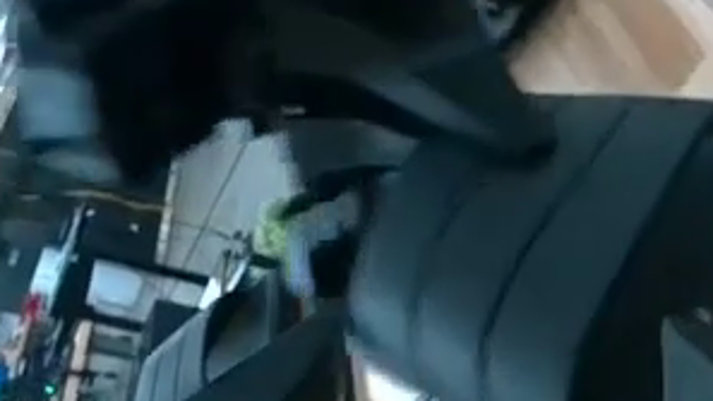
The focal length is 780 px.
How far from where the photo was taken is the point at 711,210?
18.0cm

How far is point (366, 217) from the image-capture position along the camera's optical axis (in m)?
0.261

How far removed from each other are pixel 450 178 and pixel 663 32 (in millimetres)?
322

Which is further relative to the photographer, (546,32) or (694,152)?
(546,32)

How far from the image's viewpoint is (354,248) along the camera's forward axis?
0.269 meters

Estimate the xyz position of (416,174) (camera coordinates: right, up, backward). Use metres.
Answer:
(0.018, 0.008, -0.226)

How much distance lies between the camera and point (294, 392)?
8.1cm

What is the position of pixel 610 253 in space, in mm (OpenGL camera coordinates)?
(61, -13, -179)

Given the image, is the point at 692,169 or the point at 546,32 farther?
the point at 546,32

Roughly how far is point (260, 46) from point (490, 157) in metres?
0.075

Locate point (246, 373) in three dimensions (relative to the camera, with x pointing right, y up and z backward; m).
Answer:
(-0.012, -0.019, -0.086)

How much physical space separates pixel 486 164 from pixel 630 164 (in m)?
0.042

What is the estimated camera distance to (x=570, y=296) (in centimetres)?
18.1

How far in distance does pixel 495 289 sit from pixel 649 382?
4.4 centimetres

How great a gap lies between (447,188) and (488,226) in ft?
0.064

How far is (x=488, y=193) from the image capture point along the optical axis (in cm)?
21.2

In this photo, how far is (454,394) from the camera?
0.676 ft

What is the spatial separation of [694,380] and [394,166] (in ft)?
0.542

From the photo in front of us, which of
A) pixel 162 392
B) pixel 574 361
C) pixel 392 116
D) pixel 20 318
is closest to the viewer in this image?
pixel 574 361

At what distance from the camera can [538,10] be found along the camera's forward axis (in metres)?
0.631

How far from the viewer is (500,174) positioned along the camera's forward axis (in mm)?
214

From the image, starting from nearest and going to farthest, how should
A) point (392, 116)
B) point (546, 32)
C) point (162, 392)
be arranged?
point (392, 116) → point (162, 392) → point (546, 32)

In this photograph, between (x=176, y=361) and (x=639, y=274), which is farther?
(x=176, y=361)
